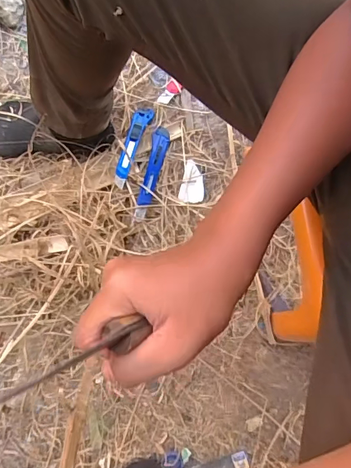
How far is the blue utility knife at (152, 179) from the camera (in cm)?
71.2
